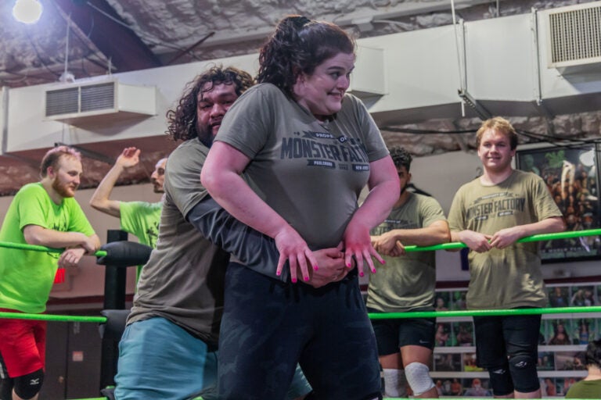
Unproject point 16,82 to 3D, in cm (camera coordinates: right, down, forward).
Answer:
(-271, -112, 720)

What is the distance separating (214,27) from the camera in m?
6.35

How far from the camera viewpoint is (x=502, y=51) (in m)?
5.11

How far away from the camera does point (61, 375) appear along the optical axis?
7176mm

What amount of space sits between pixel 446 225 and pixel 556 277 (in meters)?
2.42

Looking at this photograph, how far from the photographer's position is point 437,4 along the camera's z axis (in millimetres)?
5738

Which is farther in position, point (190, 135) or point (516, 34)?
point (516, 34)

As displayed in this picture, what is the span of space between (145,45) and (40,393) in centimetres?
350

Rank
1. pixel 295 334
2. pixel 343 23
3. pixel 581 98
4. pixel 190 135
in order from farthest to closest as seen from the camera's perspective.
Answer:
pixel 343 23 > pixel 581 98 > pixel 190 135 > pixel 295 334

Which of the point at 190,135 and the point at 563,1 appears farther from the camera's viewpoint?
the point at 563,1

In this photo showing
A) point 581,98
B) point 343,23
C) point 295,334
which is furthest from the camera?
point 343,23

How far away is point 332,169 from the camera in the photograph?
168 cm

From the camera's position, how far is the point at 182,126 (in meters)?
2.09

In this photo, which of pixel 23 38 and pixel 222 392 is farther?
pixel 23 38

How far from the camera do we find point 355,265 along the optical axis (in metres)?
1.70

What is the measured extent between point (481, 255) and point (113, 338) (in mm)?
1757

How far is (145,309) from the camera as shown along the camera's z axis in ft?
6.29

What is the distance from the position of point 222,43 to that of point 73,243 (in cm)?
337

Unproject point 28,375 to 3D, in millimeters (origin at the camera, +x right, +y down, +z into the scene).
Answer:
(-1286, 831, 3576)

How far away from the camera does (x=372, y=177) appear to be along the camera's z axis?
74.0 inches

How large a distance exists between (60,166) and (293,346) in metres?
2.59

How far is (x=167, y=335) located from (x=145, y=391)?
14 cm

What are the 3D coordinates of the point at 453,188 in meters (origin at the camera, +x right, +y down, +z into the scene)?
(1.24, -0.09, 6.15)
